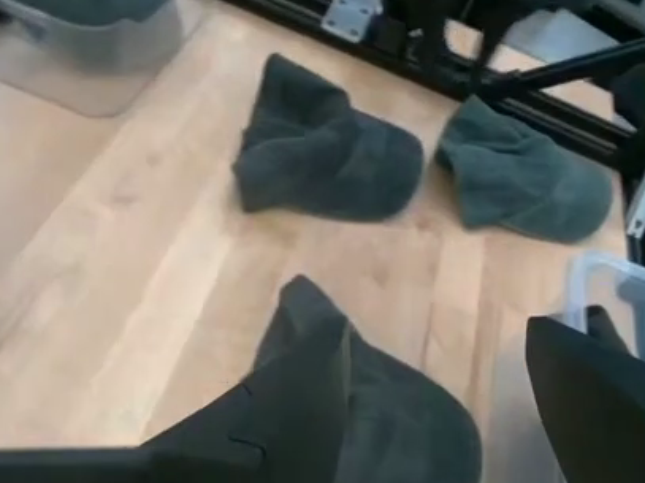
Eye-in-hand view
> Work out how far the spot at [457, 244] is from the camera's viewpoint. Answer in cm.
51.7cm
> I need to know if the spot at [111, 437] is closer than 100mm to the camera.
no
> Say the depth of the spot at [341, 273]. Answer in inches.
18.3in
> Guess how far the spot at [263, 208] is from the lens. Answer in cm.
48.2cm
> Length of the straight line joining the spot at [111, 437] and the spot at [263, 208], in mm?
223mm
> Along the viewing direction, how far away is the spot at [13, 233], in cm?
41.7cm
